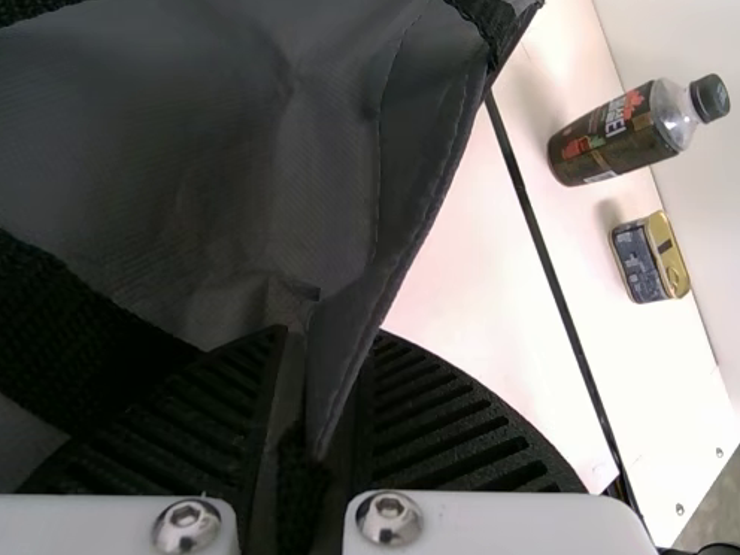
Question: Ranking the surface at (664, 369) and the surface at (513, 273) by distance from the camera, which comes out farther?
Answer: The surface at (664, 369)

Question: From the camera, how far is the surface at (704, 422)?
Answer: 28.3 in

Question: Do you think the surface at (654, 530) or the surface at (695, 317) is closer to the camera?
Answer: The surface at (654, 530)

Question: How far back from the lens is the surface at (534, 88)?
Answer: 24.9 in

